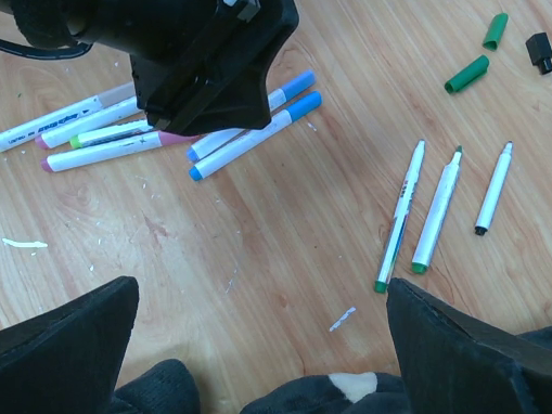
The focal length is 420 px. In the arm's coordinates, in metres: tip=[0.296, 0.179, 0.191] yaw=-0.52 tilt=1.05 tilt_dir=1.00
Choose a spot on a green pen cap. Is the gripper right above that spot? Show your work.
Green pen cap: pixel (497, 25)
Going straight down, the gripper lands at: (251, 299)
Error right in the image ~ 0.209 m
Error up in the image ~ 0.234 m
Image right, in the arm's axes = (cos(yaw), sin(yaw)) = (cos(-0.52), sin(-0.52)) = (0.868, -0.497)
Image up, in the arm's axes = (-sin(yaw), cos(yaw)) = (0.497, 0.868)
Move = error right * image right + error up * image up = 0.209 * (0.868, -0.497) + 0.234 * (0.497, 0.868) = (0.298, 0.099) m
New position = tip + move = (0.296, 0.179) + (0.298, 0.099) = (0.594, 0.278) m
Distance to move = sqrt(0.298**2 + 0.099**2) = 0.314 m
Lined up (within 0.02 m)? 0.314 >= 0.02, so no
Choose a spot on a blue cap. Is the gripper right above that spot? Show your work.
Blue cap: pixel (311, 101)
Going straight down, the gripper lands at: (251, 299)
Error right in the image ~ 0.047 m
Error up in the image ~ 0.158 m
Image right, in the arm's axes = (cos(yaw), sin(yaw)) = (cos(-0.52), sin(-0.52)) = (0.868, -0.497)
Image up, in the arm's axes = (-sin(yaw), cos(yaw)) = (0.497, 0.868)
Move = error right * image right + error up * image up = 0.047 * (0.868, -0.497) + 0.158 * (0.497, 0.868) = (0.119, 0.114) m
New position = tip + move = (0.296, 0.179) + (0.119, 0.114) = (0.415, 0.293) m
Distance to move = sqrt(0.119**2 + 0.114**2) = 0.165 m
Lined up (within 0.02 m)? 0.165 >= 0.02, so no
